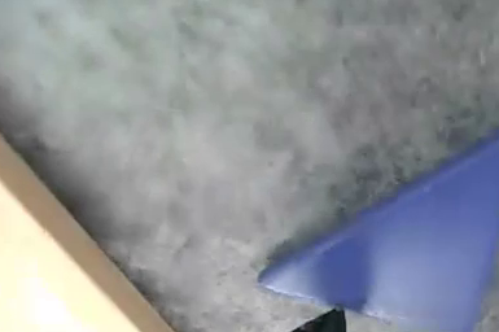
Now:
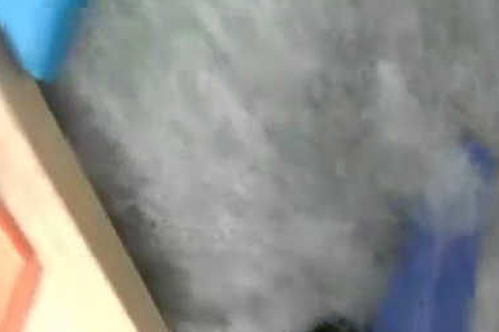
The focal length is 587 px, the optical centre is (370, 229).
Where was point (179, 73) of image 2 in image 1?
[29, 4]
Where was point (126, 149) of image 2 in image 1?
[13, 89]
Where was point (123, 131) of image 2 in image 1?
[5, 72]
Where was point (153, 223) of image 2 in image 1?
[62, 157]
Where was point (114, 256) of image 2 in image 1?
[29, 188]
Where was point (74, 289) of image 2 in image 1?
[0, 223]
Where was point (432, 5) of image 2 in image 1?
out of view
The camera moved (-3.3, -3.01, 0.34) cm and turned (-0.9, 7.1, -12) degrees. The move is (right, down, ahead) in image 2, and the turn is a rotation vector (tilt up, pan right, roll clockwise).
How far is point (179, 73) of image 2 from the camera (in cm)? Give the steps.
Match in image 1: (29, 4)
Lens distortion: small
Corrected for the turn = (29, 4) rotated by (0.9, -7.1, 12) degrees = (-16, -105)
Parallax in x = -16 - 179 = -195 px
Pixels from centre = -16 - 370 = -386 px
Depth = (focal length × move right - pixels from centre × move ahead) / parallax = (587 × (-3.3) - (-386) × 0.34) / (-195) = (-1937.1 - (-131.24)) / (-195) = -1805.86 / (-195) = 9.3 cm
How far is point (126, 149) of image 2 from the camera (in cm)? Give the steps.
Match in image 1: (13, 89)
Lens distortion: small
Corrected for the turn = (13, 89) rotated by (0.9, -7.1, 12) degrees = (-54, -19)
Parallax in x = -54 - 126 = -180 px
Pixels from centre = -54 - 370 = -424 px
Depth = (focal length × move right - pixels from centre × move ahead) / parallax = (587 × (-3.3) - (-424) × 0.34) / (-180) = (-1937.1 - (-144.16)) / (-180) = -1792.94 / (-180) = 10.0 cm
